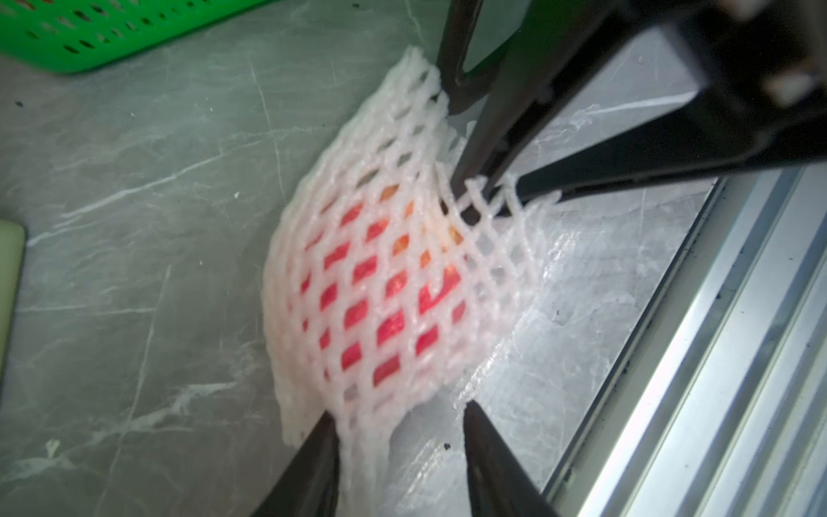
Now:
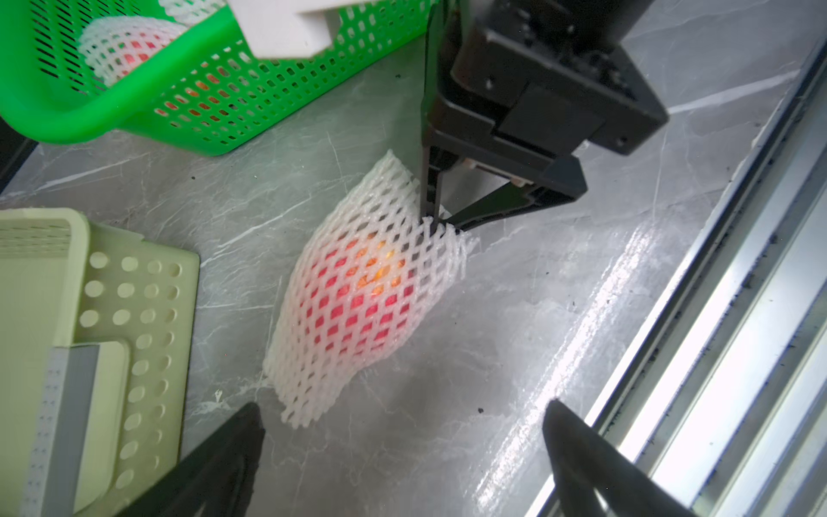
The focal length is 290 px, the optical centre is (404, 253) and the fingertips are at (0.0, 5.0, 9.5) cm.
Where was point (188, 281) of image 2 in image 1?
[5, 267]
